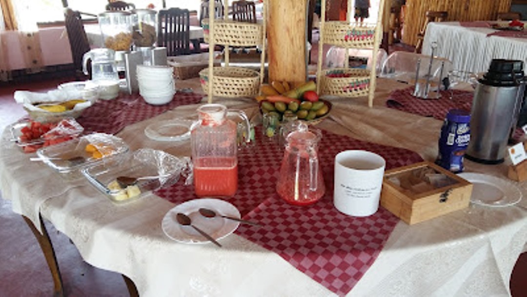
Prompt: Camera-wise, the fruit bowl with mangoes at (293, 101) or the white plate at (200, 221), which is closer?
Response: the white plate

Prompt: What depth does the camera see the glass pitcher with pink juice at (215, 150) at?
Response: approx. 164.6 centimeters

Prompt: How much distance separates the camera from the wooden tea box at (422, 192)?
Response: approx. 155.5 centimeters

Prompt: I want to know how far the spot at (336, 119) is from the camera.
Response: approx. 224.3 centimeters

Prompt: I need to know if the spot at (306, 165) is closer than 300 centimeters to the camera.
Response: yes

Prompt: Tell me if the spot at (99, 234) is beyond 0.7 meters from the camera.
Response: yes

